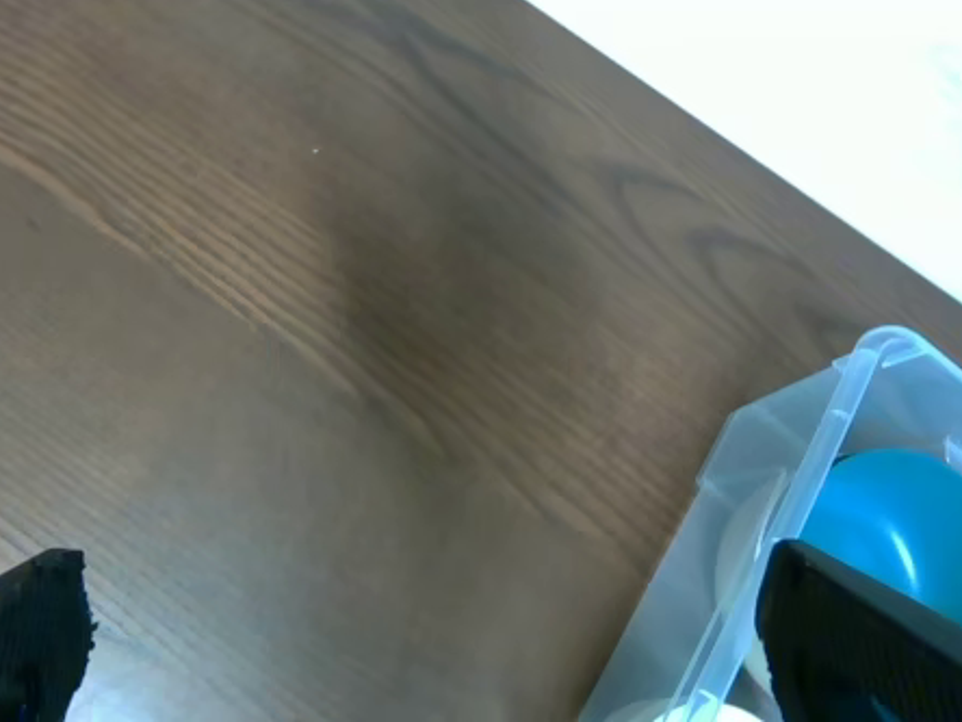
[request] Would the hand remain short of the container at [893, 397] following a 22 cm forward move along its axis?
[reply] yes
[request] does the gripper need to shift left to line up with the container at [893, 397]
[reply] no
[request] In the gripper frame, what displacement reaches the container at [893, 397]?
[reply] right: 28.2 cm, down: 14.1 cm, forward: 27.8 cm
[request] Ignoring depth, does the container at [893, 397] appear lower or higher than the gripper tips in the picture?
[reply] higher
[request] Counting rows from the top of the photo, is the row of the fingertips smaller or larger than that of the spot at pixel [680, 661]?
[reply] smaller
